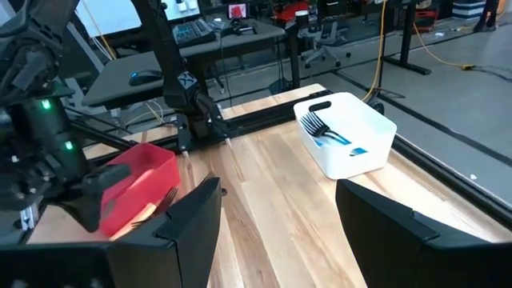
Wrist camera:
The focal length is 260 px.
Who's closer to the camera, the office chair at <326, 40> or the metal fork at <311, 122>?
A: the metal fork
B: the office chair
A
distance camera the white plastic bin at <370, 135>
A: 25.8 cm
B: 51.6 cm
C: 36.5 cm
B
